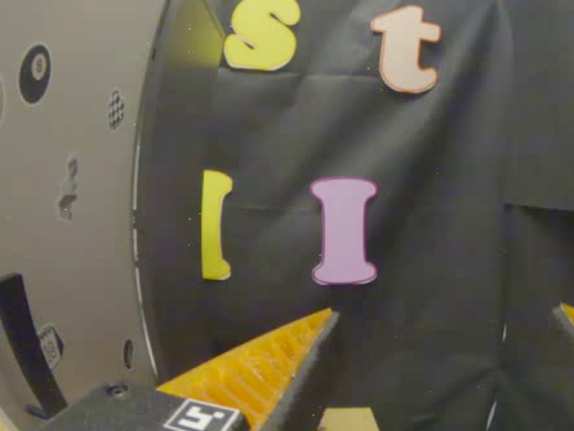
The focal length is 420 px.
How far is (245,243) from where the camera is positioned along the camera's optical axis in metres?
1.134

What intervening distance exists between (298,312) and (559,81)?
0.960m

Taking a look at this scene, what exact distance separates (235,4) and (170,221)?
79.9cm

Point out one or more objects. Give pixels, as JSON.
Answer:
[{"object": "shoe cabinet door", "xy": [31, 158]}, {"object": "dark bar handle", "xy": [25, 341]}]

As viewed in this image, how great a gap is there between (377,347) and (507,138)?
78.6cm

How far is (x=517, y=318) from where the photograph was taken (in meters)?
1.015

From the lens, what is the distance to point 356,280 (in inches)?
43.63

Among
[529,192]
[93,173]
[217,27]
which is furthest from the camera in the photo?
[529,192]

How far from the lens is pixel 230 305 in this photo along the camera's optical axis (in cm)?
115.2

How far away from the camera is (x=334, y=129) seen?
1094mm

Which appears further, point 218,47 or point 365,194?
point 365,194

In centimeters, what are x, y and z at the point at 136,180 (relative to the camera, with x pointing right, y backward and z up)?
(-19.9, -52.5, 4.4)

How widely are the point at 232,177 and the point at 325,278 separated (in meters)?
0.386

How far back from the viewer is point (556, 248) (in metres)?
0.845

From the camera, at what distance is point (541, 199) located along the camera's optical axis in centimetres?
87.9

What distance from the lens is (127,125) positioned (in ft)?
1.576

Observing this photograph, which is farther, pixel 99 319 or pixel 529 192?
pixel 529 192

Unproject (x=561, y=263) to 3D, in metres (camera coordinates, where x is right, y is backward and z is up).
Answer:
(0.621, -0.828, -0.150)
